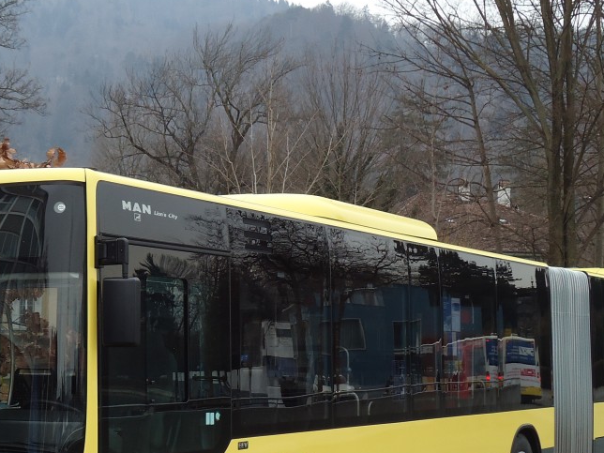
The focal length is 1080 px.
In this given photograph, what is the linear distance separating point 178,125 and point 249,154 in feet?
29.8

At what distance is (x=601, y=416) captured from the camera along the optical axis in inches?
600

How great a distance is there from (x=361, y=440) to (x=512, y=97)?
1383 cm

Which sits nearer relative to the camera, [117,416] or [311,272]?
[117,416]

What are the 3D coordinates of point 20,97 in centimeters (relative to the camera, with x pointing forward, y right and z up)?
(2528, -664, 306)

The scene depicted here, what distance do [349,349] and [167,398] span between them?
2.69 m

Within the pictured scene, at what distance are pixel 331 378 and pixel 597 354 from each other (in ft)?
24.4

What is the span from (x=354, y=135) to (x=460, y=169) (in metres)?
3.98

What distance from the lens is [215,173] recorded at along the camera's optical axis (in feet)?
138

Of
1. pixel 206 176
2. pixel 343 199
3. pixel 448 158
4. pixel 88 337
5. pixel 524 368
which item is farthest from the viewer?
pixel 206 176

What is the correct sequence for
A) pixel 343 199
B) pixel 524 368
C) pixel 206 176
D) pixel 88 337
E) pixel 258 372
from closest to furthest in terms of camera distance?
pixel 88 337, pixel 258 372, pixel 524 368, pixel 343 199, pixel 206 176

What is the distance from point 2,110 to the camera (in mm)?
25163

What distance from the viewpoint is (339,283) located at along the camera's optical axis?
30.2ft

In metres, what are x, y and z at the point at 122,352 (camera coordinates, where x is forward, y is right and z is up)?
(6.46, -1.09, -0.76)

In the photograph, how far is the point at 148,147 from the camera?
48.6 m

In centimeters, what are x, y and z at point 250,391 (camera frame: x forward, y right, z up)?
(778, -37, -120)

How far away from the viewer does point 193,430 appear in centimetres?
707

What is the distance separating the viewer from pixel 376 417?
9.50 m

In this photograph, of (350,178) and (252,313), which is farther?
(350,178)

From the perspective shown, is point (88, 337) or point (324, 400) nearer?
point (88, 337)

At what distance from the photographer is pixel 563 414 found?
1397 centimetres

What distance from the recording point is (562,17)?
811 inches

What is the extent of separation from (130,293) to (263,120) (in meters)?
37.9
